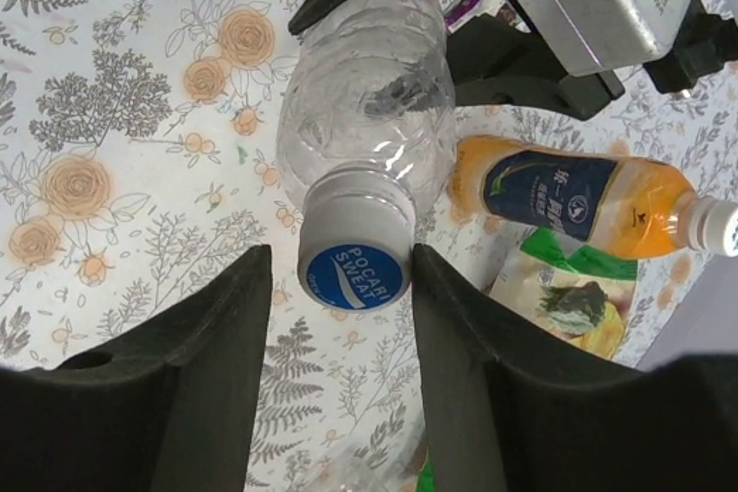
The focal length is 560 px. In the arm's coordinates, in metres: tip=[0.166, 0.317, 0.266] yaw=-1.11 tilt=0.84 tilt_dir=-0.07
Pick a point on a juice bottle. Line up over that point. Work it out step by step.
Juice bottle: at (635, 208)
Spot straight below the gripper: (340, 257)
Offset right in the image ≈ 0.233 m
Offset up in the image ≈ -0.025 m (as if seen from straight overhead; perspective puts the point's pixel above the landing spot)
Image right, in the arm's axes = (cos(yaw), sin(yaw)) = (cos(-1.11), sin(-1.11)) = (0.445, -0.896)
Image up, in the arm's axes = (-sin(yaw), cos(yaw)) = (0.896, 0.445)
Move = offset right × image right + offset up × image up = 0.233 × (0.445, -0.896) + (-0.025) × (0.896, 0.445) = (0.081, -0.220) m
New position = tip + move = (0.166, 0.317) + (0.081, -0.220) = (0.247, 0.097) m
Distance to move = √(0.081² + (-0.220)²) = 0.234 m
Lined up already (within 0.02 m)? 0.234 ≥ 0.02, so no
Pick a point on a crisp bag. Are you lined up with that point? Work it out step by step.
Crisp bag: at (563, 284)
Spot straight below the gripper: (340, 257)
Offset right in the image ≈ 0.279 m
Offset up in the image ≈ -0.107 m
Image right, in the arm's axes = (cos(yaw), sin(yaw)) = (cos(-1.11), sin(-1.11)) = (0.445, -0.896)
Image up, in the arm's axes = (-sin(yaw), cos(yaw)) = (0.896, 0.445)
Move = offset right × image right + offset up × image up = 0.279 × (0.445, -0.896) + (-0.107) × (0.896, 0.445) = (0.028, -0.298) m
New position = tip + move = (0.166, 0.317) + (0.028, -0.298) = (0.194, 0.019) m
Distance to move = √(0.028² + (-0.298)²) = 0.299 m
Lined up (within 0.02 m)? 0.299 ≥ 0.02, so no
